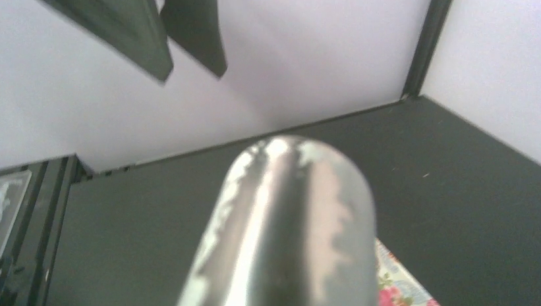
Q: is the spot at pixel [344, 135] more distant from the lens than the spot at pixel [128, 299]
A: yes
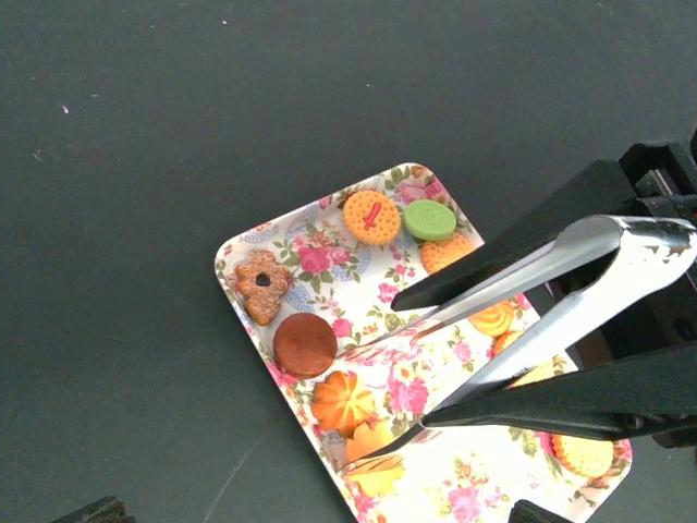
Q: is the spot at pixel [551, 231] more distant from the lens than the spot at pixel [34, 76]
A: no
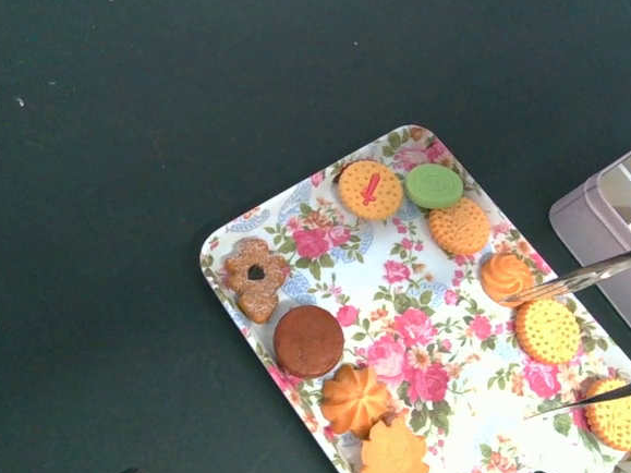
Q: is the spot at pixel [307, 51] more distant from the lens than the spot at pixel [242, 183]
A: yes
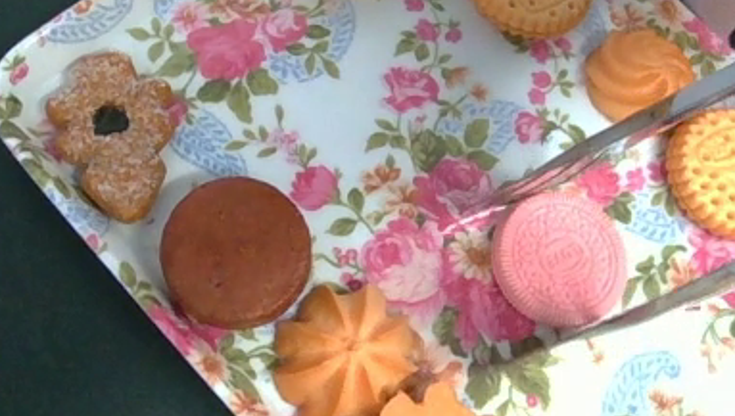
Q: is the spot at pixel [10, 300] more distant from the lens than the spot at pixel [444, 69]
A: no
